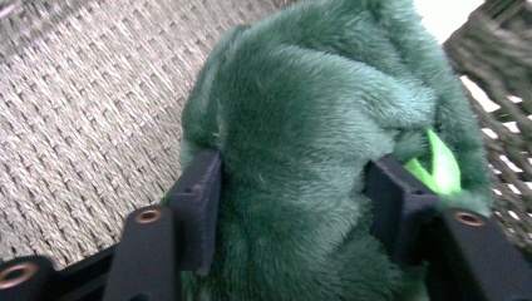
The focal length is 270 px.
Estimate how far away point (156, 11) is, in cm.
19.9
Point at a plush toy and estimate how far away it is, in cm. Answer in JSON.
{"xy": [314, 107], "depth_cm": 8.4}
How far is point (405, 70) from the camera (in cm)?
8.7
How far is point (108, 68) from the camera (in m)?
0.20
